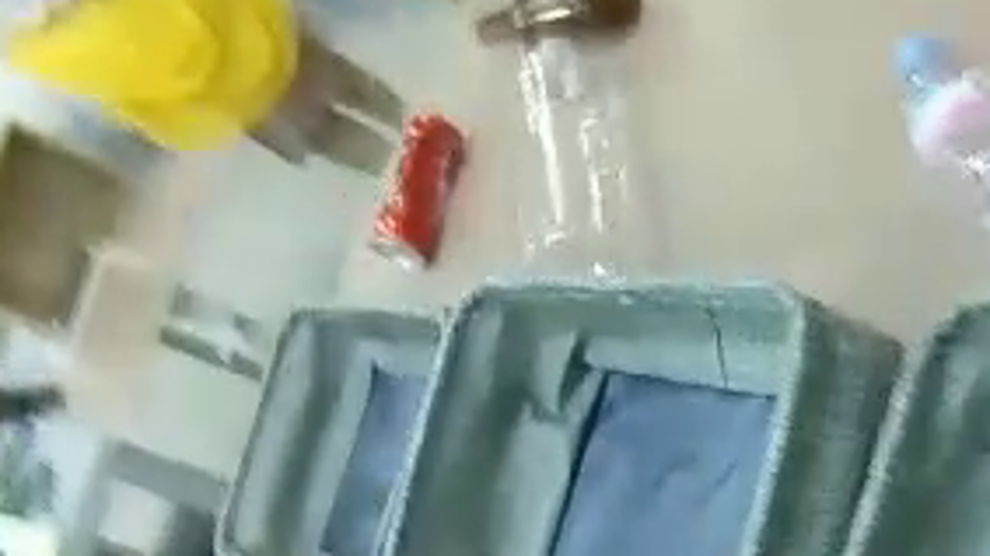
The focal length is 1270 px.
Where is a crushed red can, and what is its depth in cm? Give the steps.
Pixel: (421, 180)
Opposite edges: (397, 259), (443, 119)
Apparent span = sqrt((443 - 397)^2 + (259 - 119)^2) = 147 px
Actual span: about 12.4 cm
Distance from the camera = focal length * actual span / apparent span = 1270 * 12.4 / 147 = 107.1 cm
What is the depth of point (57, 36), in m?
2.207
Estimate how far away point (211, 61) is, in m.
2.335
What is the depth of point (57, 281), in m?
2.402
